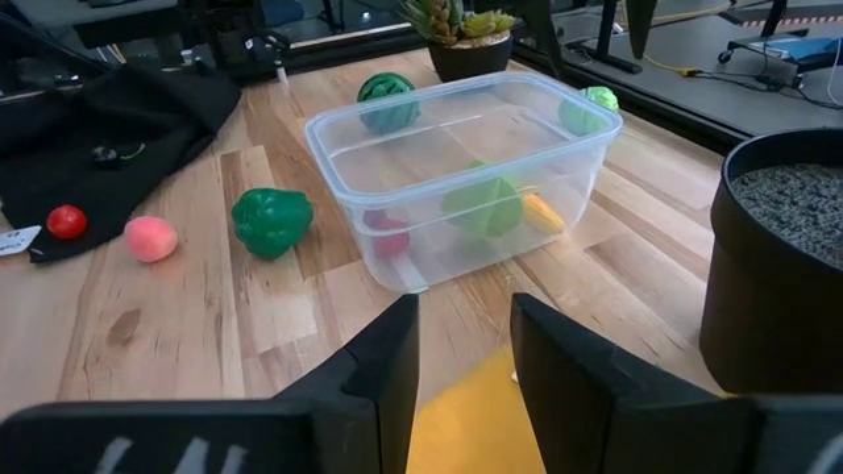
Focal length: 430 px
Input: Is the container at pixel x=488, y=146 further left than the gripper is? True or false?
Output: false
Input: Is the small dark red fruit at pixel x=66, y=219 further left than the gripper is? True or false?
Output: true
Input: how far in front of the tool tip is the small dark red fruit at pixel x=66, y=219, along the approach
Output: Close to 0.219m.
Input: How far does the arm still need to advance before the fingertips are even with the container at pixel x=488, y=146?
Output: The container at pixel x=488, y=146: 0.266m.
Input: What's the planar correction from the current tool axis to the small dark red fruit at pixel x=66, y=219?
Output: It's 0.291m to the left and 0.046m down.
